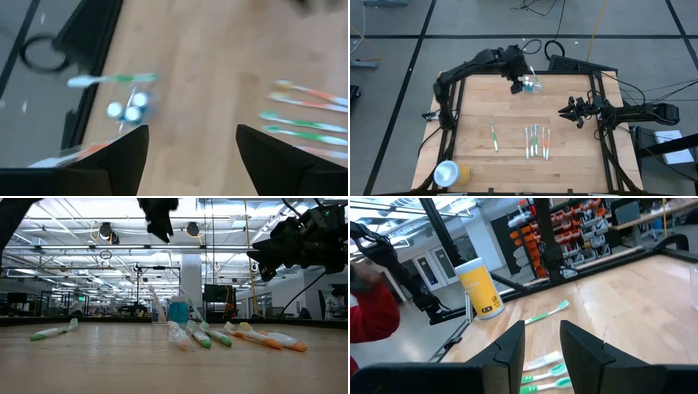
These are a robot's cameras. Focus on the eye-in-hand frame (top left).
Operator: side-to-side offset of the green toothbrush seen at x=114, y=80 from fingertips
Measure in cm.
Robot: Best guess: 14.6 centimeters to the left.
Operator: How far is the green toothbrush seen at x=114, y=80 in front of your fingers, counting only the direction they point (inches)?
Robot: Around 11.0 inches to go.
